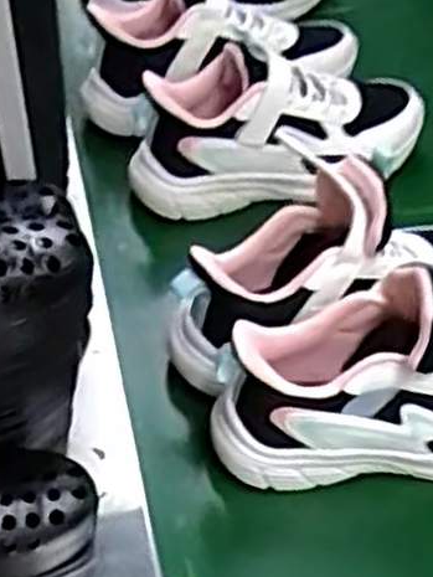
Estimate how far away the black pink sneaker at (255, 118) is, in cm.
80.9
